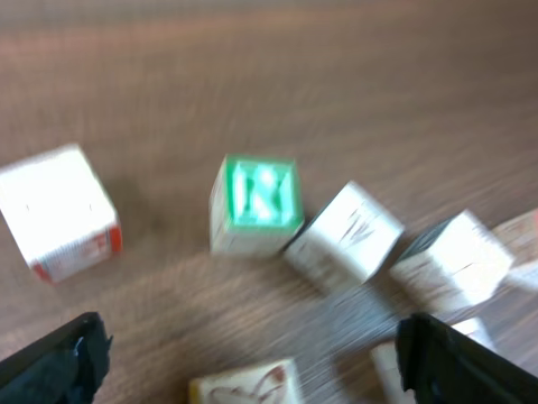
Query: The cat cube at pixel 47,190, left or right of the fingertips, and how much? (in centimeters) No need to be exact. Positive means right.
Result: -7
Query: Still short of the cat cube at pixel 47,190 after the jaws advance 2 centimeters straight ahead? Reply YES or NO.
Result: YES.
